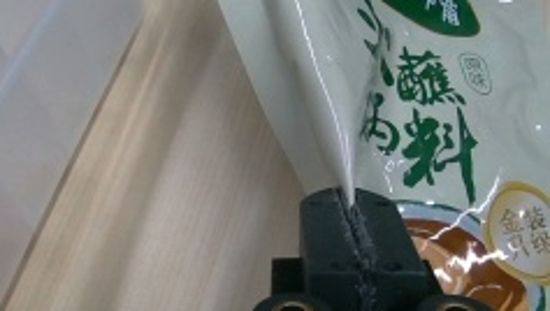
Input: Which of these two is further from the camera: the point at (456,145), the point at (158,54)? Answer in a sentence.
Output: The farther one is the point at (158,54).
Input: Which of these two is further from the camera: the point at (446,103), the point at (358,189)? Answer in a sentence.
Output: The farther one is the point at (446,103).
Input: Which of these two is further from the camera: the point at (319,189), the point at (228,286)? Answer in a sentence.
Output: The farther one is the point at (228,286).
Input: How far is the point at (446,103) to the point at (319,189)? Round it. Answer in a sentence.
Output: I'd say 5 cm.
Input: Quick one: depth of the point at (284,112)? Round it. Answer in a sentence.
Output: The point at (284,112) sits about 11 cm away.
